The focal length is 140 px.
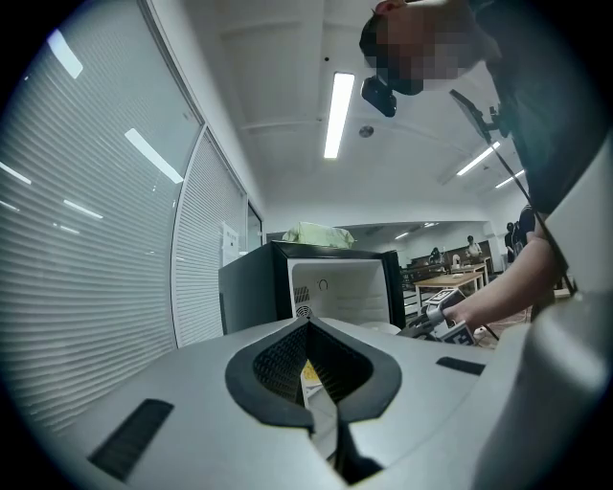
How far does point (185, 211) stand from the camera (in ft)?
2.361

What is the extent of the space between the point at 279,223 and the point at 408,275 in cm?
355.4

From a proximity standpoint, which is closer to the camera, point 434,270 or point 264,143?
point 264,143

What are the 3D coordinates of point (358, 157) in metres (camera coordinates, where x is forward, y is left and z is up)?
(2.748, -1.136, 1.944)

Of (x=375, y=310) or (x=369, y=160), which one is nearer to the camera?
(x=375, y=310)

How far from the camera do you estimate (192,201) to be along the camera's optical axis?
787 mm

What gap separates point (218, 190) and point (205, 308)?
3.284ft

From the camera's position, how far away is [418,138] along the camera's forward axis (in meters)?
2.188

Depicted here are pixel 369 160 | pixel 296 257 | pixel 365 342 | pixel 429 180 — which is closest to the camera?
pixel 365 342

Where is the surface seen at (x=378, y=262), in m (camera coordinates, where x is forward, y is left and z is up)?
(0.440, -0.235, -0.051)

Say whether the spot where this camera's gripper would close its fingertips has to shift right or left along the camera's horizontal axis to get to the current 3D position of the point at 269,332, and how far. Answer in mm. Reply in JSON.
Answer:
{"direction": "left", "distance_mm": 31}

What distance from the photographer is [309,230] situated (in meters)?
0.307

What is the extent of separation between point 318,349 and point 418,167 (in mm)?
4666

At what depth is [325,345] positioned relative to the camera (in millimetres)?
83

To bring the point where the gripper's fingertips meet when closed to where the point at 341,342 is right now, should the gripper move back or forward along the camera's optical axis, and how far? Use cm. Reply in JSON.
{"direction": "back", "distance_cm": 3.8}

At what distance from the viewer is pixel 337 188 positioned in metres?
3.032

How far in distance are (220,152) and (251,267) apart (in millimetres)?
1500

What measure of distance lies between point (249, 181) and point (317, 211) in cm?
145.3

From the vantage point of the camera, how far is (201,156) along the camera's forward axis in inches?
33.97

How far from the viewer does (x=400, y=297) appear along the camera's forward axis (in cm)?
41.1

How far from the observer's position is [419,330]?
0.242m

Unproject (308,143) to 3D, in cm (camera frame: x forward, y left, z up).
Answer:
(235.7, -5.1, 193.7)

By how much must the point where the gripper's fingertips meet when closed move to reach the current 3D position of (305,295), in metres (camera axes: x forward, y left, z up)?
(0.353, 0.012, -0.106)

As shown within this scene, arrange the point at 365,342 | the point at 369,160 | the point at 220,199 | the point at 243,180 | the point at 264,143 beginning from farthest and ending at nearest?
the point at 369,160
the point at 264,143
the point at 243,180
the point at 220,199
the point at 365,342

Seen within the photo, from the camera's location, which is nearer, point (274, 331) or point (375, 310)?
point (274, 331)

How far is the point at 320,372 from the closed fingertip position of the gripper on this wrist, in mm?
45

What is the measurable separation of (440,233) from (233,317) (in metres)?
5.825
